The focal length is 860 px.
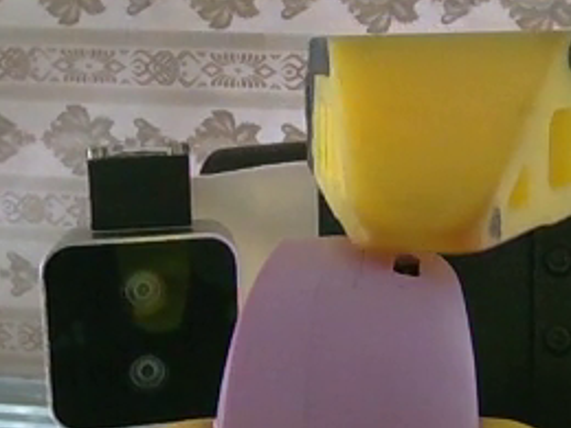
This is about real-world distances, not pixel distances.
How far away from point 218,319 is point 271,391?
9.7cm

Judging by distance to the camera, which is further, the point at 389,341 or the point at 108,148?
the point at 108,148

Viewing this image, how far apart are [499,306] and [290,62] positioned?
58.9cm

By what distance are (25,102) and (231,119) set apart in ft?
0.625

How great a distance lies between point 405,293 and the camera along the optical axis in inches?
3.95

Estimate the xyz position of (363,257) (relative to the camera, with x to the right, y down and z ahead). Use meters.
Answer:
(0.010, 0.005, 0.106)

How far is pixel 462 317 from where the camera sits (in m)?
0.101

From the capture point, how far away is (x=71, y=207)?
82.6cm

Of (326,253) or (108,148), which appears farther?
(108,148)

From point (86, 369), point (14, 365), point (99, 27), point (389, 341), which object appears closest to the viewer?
point (389, 341)

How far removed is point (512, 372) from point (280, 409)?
95 millimetres

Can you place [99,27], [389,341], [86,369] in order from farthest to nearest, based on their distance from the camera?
[99,27] > [86,369] > [389,341]

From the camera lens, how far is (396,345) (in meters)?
0.095

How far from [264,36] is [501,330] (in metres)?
0.592

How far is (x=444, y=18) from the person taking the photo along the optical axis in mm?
706

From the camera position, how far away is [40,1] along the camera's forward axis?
747 mm

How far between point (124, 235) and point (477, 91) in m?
0.104

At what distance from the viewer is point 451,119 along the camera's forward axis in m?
0.101

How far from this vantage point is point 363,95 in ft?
0.345

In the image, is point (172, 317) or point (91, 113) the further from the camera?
point (91, 113)

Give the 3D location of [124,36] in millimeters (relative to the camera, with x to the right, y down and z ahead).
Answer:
(-141, -156, 750)

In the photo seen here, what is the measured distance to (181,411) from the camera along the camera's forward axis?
19.0 cm

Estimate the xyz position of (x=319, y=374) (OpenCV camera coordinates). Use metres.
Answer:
(0.004, 0.017, 0.092)
